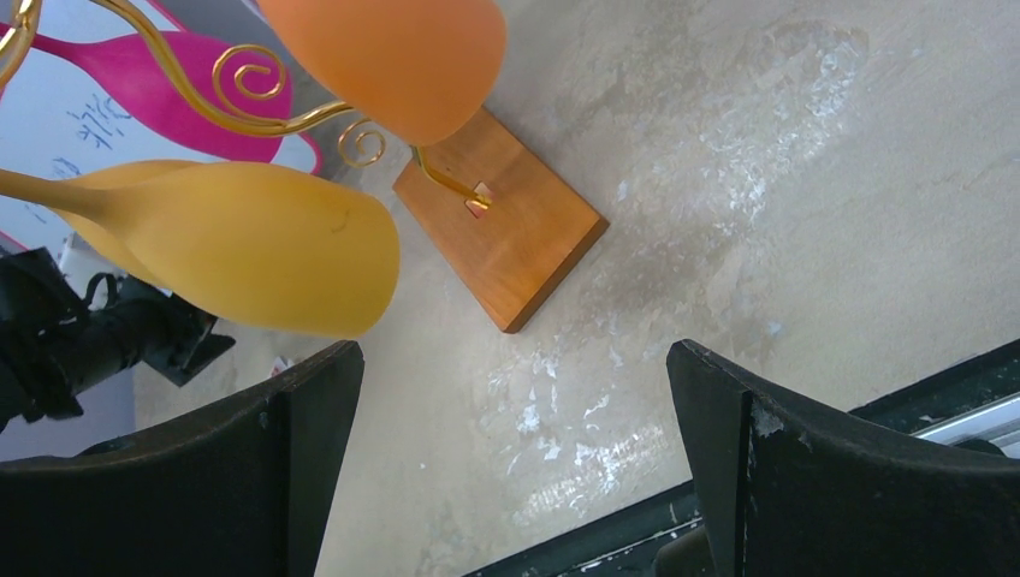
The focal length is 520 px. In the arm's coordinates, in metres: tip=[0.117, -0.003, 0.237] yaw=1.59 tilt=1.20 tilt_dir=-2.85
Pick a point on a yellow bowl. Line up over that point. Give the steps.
Yellow bowl: at (241, 247)
Where the gripper would land: (724, 384)
Error right in the image ≈ -0.122 m
Error up in the image ≈ 0.048 m
Image right, in the arm's axes = (cos(yaw), sin(yaw)) = (cos(1.59), sin(1.59)) = (-0.019, 1.000)
Image up, in the arm's axes = (-sin(yaw), cos(yaw)) = (-1.000, -0.019)
Move = error right × image right + error up × image up = -0.122 × (-0.019, 1.000) + 0.048 × (-1.000, -0.019) = (-0.046, -0.123) m
Goal = tip + move = (0.117, -0.003) + (-0.046, -0.123) = (0.071, -0.126) m
Distance to move = √((-0.046)² + (-0.123)²) = 0.131 m
Lined up before moving (within 0.02 m)? 0.131 ≥ 0.02, so no
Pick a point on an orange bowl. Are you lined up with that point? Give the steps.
Orange bowl: at (385, 54)
Where the gripper would land: (724, 384)
Error right in the image ≈ -0.070 m
Error up in the image ≈ 0.129 m
Image right, in the arm's axes = (cos(yaw), sin(yaw)) = (cos(1.59), sin(1.59)) = (-0.019, 1.000)
Image up, in the arm's axes = (-sin(yaw), cos(yaw)) = (-1.000, -0.019)
Move = error right × image right + error up × image up = -0.070 × (-0.019, 1.000) + 0.129 × (-1.000, -0.019) = (-0.128, -0.072) m
Goal = tip + move = (0.117, -0.003) + (-0.128, -0.072) = (-0.011, -0.075) m
Distance to move = √((-0.128)² + (-0.072)²) = 0.147 m
Lined up (within 0.02 m)? 0.147 ≥ 0.02, so no
